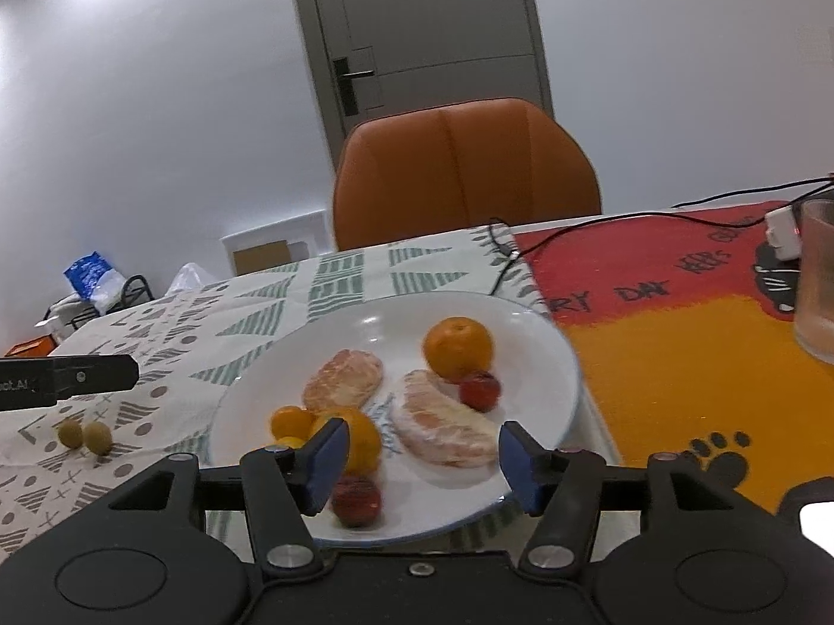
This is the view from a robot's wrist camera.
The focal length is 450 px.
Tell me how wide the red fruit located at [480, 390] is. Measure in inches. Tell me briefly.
1 inch or so.

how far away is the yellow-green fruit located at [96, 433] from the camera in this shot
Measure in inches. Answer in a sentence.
I'd say 11 inches.

